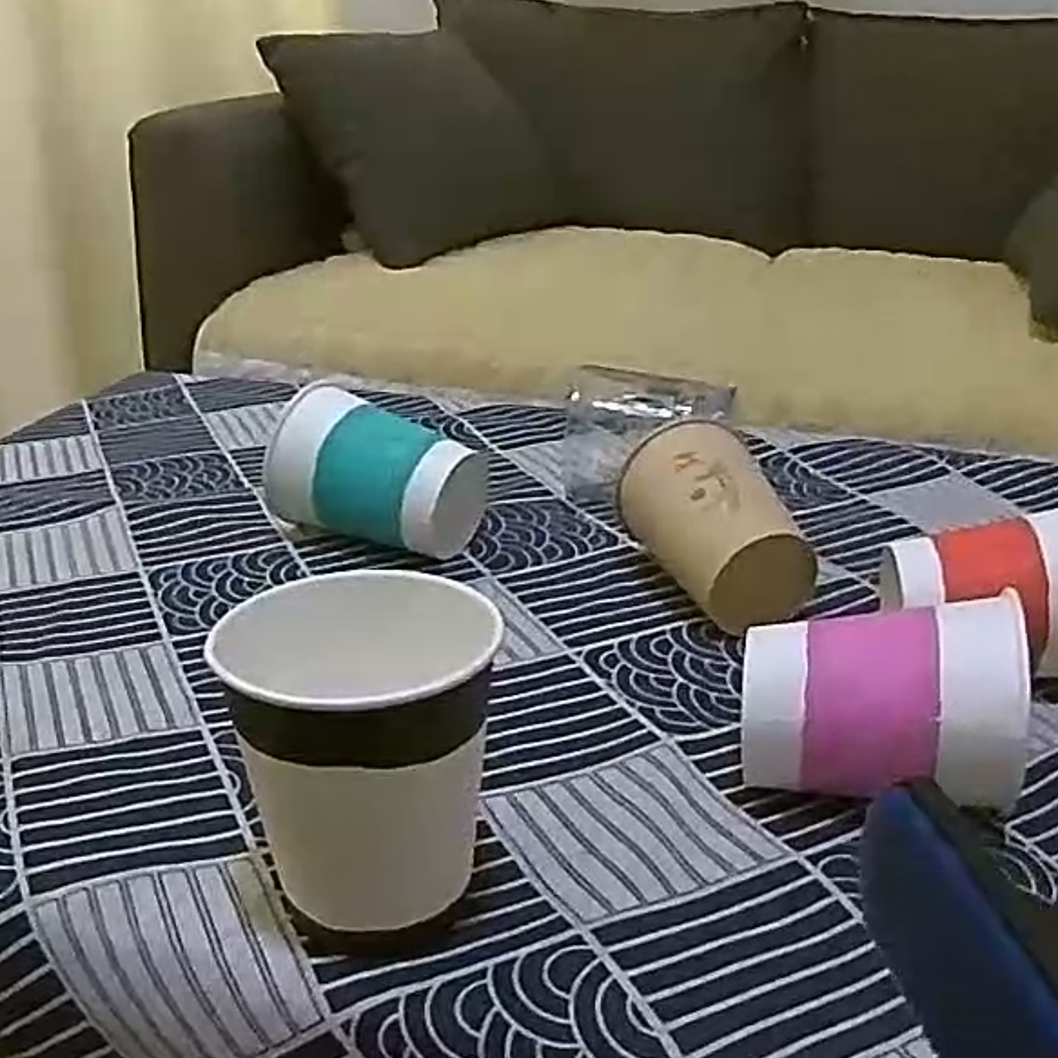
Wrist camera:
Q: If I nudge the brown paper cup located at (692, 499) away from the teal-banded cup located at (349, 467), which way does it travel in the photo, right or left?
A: Right.
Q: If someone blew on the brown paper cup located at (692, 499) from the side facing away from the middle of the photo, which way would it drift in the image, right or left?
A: Left.
